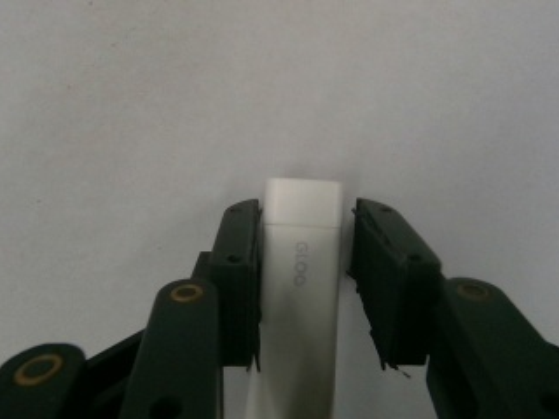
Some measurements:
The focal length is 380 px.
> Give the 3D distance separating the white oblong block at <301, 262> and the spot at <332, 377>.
Estimated: 2.5 centimetres.
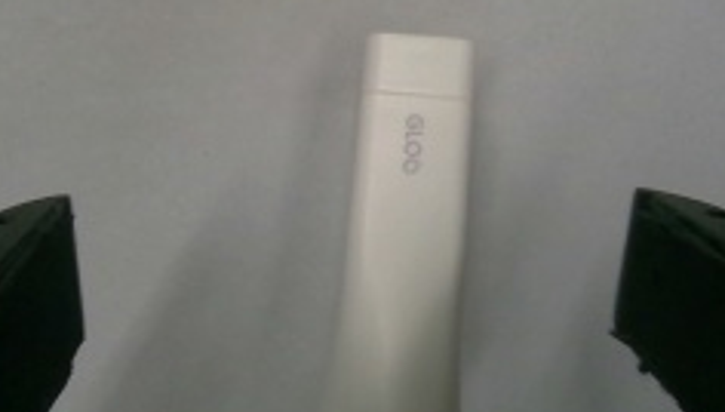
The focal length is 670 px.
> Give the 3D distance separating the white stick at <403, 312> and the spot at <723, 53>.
Estimated: 8.9 centimetres.
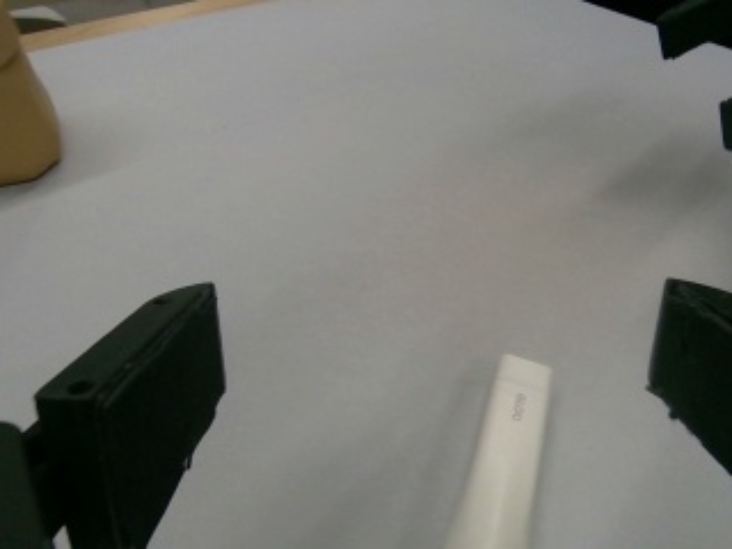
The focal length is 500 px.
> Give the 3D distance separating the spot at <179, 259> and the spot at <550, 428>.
Estimated: 17.3 centimetres.
